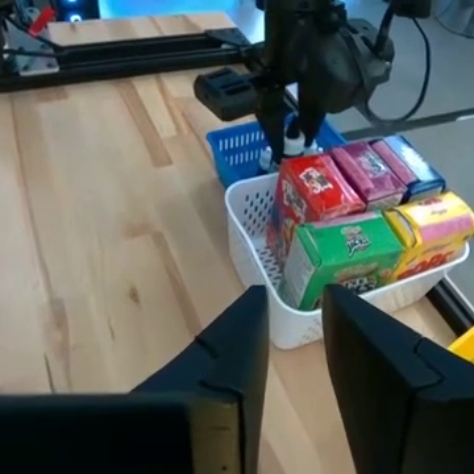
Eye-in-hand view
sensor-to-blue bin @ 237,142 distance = 51 centimetres
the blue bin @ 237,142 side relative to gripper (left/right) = left
